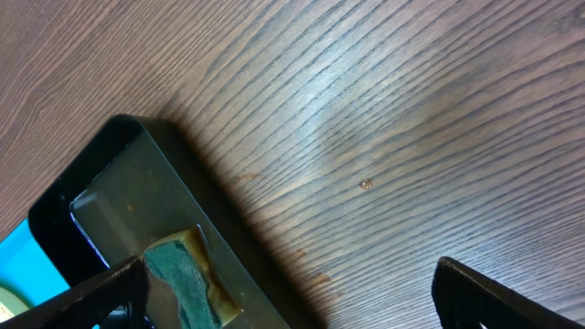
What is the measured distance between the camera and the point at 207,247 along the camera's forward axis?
0.268m

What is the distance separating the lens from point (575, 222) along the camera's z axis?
186 millimetres

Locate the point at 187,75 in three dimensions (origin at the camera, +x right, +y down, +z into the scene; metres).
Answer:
(-0.083, -0.072, 0.242)

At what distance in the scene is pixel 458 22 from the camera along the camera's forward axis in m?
0.181

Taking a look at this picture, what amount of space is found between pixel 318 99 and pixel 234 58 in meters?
0.073

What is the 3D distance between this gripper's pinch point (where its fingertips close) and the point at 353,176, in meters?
0.137

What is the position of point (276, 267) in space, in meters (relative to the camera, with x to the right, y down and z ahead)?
(-0.012, 0.091, 0.259)

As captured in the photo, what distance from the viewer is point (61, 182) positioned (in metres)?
0.259

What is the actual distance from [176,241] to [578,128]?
295 millimetres

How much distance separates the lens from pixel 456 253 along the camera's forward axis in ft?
0.693

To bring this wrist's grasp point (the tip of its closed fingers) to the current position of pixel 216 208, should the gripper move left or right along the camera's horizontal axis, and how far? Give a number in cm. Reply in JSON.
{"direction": "left", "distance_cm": 6.0}

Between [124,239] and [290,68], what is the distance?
237 mm

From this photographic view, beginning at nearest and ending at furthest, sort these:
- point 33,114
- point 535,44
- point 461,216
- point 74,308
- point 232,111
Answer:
point 74,308, point 535,44, point 461,216, point 232,111, point 33,114

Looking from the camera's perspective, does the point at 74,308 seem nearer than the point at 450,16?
Yes

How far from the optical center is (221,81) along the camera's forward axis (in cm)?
23.5

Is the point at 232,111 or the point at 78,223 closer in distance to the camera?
the point at 232,111

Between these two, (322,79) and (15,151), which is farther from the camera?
(15,151)

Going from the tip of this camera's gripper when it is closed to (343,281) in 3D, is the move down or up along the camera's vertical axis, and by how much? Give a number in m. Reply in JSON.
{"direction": "down", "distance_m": 0.062}

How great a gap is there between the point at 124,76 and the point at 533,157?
0.317 m

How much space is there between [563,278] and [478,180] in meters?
0.085

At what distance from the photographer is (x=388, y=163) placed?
0.211m

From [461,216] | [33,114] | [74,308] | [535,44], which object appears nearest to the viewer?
[74,308]

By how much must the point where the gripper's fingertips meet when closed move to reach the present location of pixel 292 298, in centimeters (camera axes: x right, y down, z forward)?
(0.2, 8.1, 16.0)

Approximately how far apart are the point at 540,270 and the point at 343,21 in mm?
215

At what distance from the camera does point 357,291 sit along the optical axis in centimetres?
24.1

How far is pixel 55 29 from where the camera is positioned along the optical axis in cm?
27.0

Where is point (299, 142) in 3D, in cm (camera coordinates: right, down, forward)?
(0.7, -1.6, 22.7)
